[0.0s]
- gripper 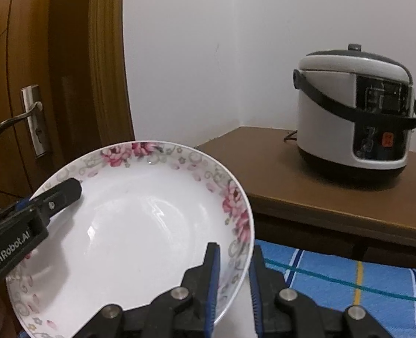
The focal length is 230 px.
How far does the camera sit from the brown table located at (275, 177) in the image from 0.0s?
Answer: 13.6 inches
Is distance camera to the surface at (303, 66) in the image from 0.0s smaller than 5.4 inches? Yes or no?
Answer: no
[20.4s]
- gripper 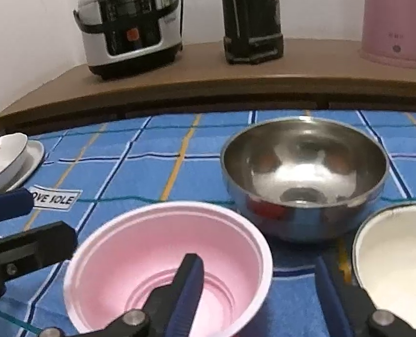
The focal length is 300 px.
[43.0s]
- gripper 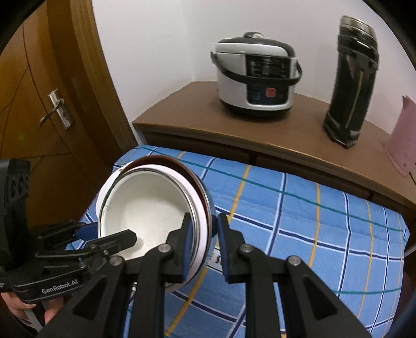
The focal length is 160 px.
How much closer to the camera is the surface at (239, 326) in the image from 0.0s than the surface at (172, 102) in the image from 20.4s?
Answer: 12.7 inches
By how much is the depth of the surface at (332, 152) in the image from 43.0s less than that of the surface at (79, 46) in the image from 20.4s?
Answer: 23.2 inches
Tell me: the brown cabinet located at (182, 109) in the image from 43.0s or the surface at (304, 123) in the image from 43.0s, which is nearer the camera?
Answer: the surface at (304, 123) in the image from 43.0s
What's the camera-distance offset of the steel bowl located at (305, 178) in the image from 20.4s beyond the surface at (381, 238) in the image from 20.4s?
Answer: 3.4 inches
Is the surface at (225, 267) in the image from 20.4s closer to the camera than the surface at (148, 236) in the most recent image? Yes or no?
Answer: no
